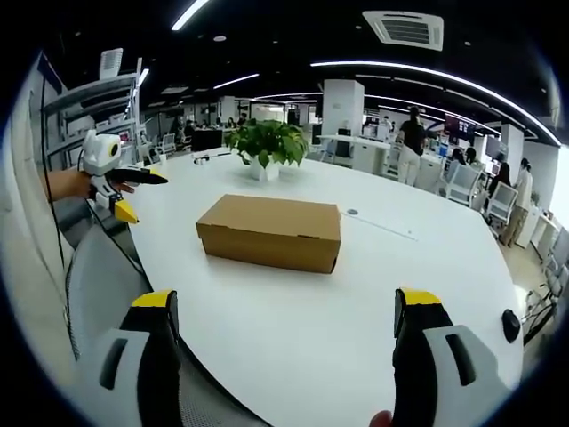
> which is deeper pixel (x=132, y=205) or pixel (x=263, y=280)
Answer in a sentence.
It's pixel (x=132, y=205).
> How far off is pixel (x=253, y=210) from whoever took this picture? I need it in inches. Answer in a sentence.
It's 16.5 in away.
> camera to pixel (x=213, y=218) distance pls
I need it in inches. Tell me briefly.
Depth: 15.1 in.
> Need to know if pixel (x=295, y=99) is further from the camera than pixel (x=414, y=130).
yep
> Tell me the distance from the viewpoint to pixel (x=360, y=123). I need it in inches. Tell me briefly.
Approximately 201.2 in.
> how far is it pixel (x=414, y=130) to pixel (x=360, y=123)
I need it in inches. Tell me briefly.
Around 140.0 in.
